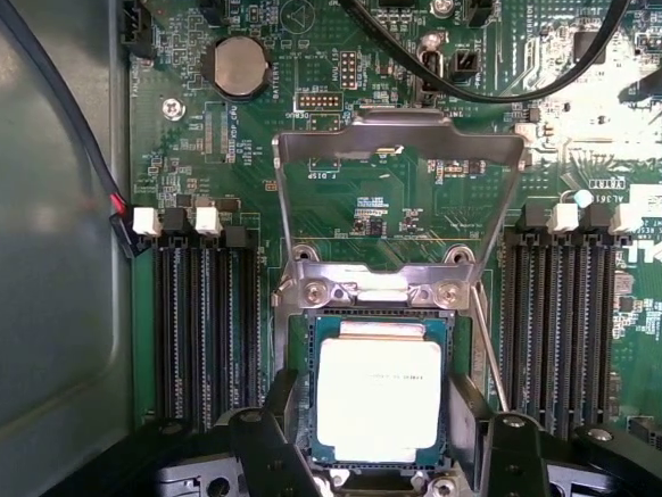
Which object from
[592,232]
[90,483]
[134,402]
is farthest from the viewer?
[134,402]

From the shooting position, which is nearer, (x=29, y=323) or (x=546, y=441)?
(x=546, y=441)

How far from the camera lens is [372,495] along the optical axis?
0.16 meters

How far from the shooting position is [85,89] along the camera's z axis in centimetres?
14.1

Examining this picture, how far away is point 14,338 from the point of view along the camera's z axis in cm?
11.0

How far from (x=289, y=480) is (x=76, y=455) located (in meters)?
0.10

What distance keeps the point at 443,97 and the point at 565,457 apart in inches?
4.65

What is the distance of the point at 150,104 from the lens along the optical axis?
0.531 ft

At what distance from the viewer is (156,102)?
162 mm

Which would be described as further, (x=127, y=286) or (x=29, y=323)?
(x=127, y=286)

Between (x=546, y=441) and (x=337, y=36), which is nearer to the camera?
(x=546, y=441)

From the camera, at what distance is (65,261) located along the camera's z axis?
13.0 cm

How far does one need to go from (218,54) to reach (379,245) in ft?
0.28

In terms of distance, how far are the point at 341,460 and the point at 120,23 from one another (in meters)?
0.17

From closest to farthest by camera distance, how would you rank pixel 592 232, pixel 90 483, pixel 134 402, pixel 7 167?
pixel 90 483
pixel 7 167
pixel 592 232
pixel 134 402

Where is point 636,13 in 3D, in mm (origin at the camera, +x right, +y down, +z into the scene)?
(106, -82, 154)

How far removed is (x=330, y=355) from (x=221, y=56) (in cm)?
11.0

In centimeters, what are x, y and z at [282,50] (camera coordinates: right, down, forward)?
(-1.7, -7.0, 16.0)

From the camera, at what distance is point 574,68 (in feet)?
0.48

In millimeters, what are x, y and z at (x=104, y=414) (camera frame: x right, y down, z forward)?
(-77, 57, 151)

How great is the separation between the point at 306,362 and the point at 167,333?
0.168 feet

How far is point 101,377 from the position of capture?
14.9 cm

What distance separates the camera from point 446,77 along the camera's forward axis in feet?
0.52
